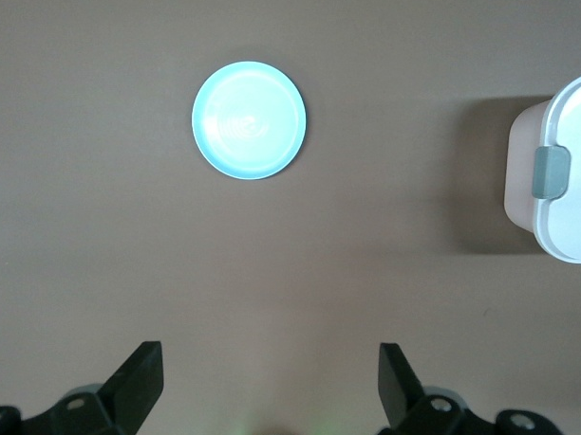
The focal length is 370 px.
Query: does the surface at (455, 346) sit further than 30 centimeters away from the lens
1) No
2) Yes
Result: 2)
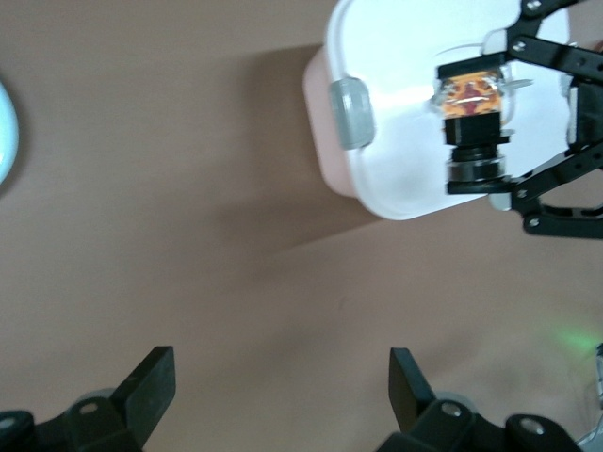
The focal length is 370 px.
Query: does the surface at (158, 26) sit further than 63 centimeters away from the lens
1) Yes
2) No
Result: 2)
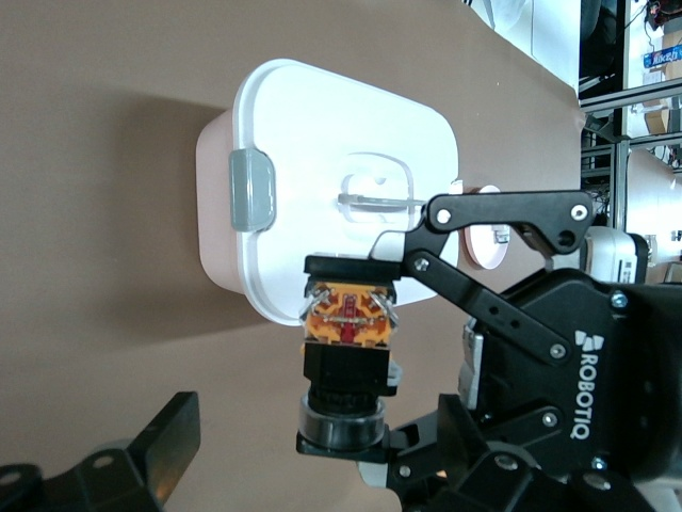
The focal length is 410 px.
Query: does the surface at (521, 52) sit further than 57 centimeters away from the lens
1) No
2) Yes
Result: 2)
